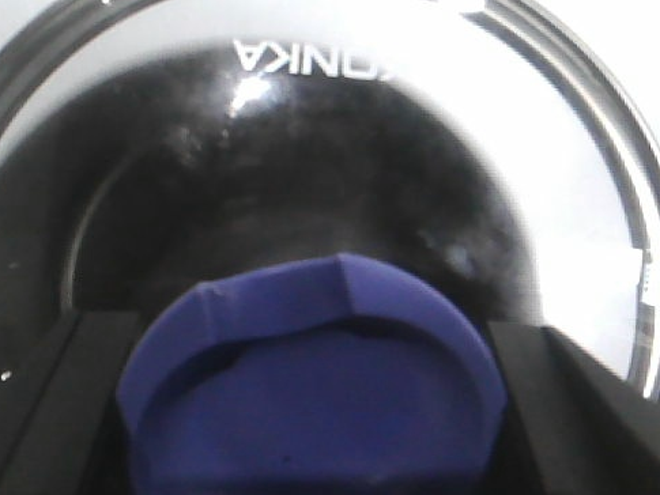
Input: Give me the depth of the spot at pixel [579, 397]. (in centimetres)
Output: 9.8 cm
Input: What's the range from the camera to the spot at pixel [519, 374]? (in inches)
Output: 4.0 in
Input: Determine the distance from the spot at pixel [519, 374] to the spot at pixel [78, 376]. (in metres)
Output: 0.064 m
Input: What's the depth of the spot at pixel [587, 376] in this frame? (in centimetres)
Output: 9.6 cm
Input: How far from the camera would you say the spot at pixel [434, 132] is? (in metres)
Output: 0.230 m
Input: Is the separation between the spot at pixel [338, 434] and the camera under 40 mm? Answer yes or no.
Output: no
